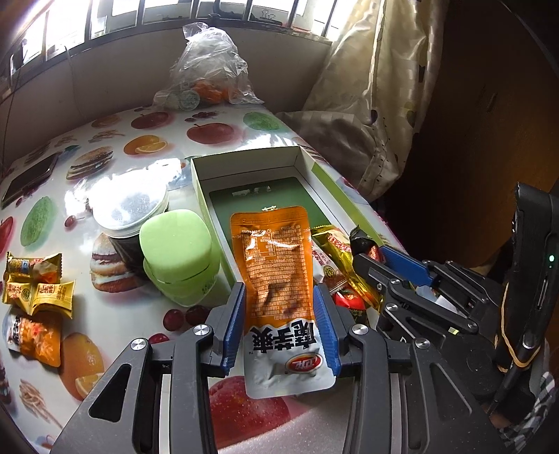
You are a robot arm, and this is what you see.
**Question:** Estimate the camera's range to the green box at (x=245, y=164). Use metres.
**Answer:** The depth is 0.258 metres.

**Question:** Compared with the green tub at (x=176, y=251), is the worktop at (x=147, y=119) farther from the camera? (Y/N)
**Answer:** Y

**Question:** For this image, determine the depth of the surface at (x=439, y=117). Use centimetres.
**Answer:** Looks like 50.6 centimetres.

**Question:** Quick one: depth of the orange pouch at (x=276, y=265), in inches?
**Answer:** Around 5.2 inches.

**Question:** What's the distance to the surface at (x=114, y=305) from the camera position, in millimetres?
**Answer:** I'd say 142 millimetres.

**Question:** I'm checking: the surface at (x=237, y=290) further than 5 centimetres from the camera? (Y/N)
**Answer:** Y

